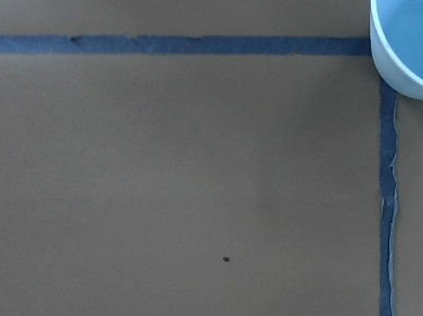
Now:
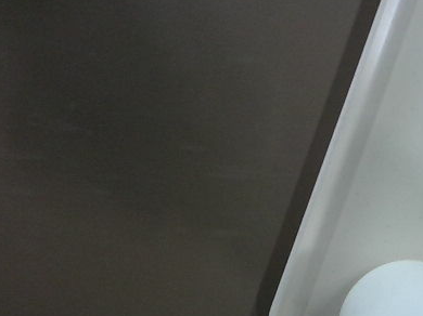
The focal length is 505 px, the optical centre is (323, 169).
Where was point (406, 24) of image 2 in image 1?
out of view
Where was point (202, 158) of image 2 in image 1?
out of view
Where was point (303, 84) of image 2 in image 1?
out of view
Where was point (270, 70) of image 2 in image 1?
out of view
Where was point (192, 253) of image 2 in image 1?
out of view
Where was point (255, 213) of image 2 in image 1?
out of view
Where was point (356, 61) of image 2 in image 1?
out of view
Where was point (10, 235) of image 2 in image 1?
out of view
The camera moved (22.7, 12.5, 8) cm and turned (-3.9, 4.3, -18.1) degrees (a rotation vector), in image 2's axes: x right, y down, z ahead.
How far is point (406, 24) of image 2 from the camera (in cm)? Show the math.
Match in image 1: out of view, so can't triangulate
Depth ≈ 20.8 cm
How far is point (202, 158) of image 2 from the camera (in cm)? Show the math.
Match in image 1: out of view, so can't triangulate
Depth ≈ 20.7 cm
